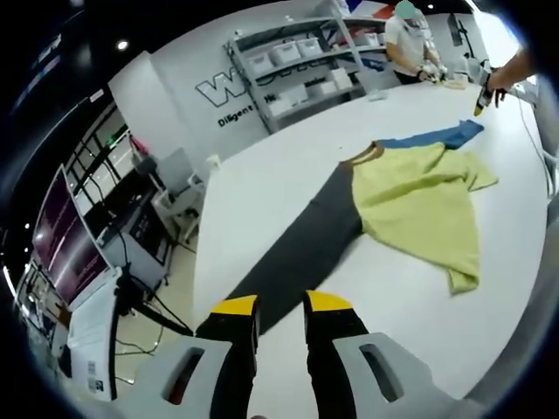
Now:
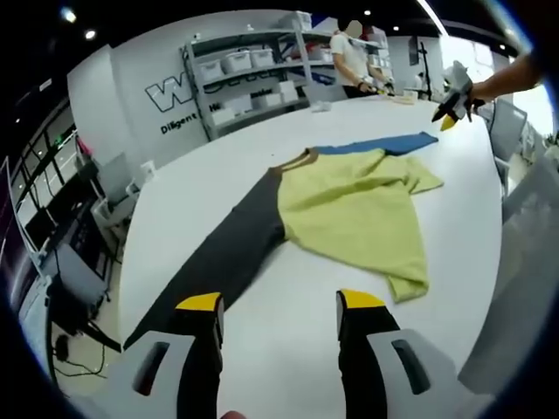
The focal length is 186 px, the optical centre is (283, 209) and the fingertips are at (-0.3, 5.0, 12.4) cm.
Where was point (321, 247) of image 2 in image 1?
[394, 240]
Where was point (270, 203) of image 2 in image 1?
[345, 197]
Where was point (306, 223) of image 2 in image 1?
[379, 217]
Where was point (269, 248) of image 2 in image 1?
[348, 240]
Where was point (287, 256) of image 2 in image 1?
[365, 247]
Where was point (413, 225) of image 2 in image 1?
[470, 222]
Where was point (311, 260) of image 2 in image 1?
[385, 252]
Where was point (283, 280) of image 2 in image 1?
[361, 270]
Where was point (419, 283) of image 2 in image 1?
[472, 277]
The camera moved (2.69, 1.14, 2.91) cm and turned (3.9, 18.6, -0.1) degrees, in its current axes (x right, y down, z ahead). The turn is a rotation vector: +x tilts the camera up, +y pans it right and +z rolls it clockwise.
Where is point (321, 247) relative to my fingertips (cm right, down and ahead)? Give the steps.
Same point in image 1: (394, 240)
Lens distortion: too large to triangulate
Depth by eye ≈ 22.9 cm
Right of the camera ≈ 4.9 cm
Down from the camera ≈ 4.9 cm
From the fingertips = (right, down, depth) − fingertips = (4.9, 4.9, 22.9) − (-0.3, 5.0, 12.4) = (5.2, -0.1, 10.5) cm
Between the fingers? no
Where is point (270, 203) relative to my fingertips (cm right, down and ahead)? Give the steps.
Same point in image 1: (345, 197)
Lens distortion: too large to triangulate
Depth by eye ≈ 32.2 cm
Right of the camera = (x − centre x) × depth ÷ focal length = (270 − 283) × 32.2 ÷ 186 = -2.3 cm
Down from the camera = (y − centre y) × depth ÷ focal length = (203 − 209) × 32.2 ÷ 186 = -1.0 cm
From the fingertips = (right, down, depth) − fingertips = (-2.3, -1.0, 32.2) − (-0.3, 5.0, 12.4) = (-2.0, -6.0, 19.8) cm
Between the fingers? no
